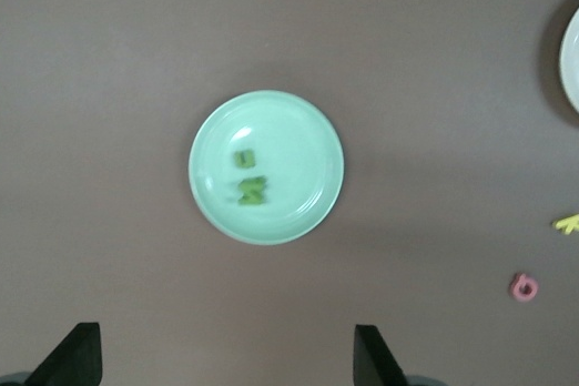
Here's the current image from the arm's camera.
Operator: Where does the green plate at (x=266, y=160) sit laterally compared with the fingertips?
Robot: 1.0 inches right
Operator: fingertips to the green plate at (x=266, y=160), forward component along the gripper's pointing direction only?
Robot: 16.6 inches
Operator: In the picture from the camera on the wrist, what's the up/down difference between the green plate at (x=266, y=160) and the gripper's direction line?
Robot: 2.4 inches up
